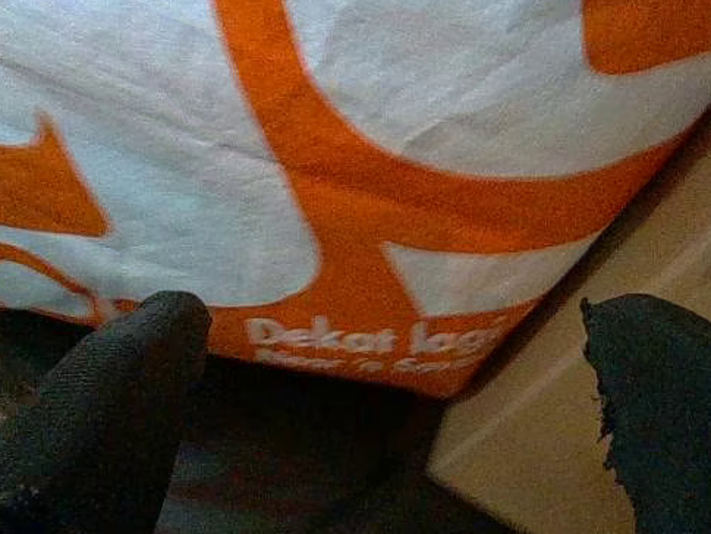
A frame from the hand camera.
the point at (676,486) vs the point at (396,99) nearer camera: The point at (676,486)
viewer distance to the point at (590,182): 193 millimetres
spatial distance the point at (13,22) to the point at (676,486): 192 millimetres
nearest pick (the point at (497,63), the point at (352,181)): The point at (497,63)
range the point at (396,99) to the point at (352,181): 33 millimetres
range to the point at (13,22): 167 millimetres
